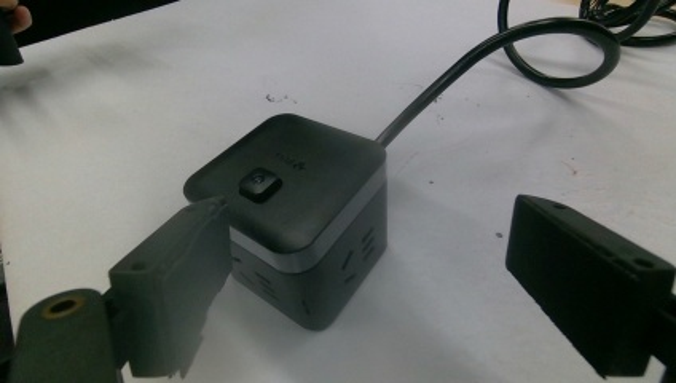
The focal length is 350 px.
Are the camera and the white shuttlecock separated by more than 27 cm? I don't see a white shuttlecock.
Work out how far the cube at column 300, row 209 is from point column 372, row 42. Use cm. ~27.1 cm
Of point column 544, row 262 and point column 483, row 78, which sits deeper in the scene? Point column 483, row 78 sits farther back.
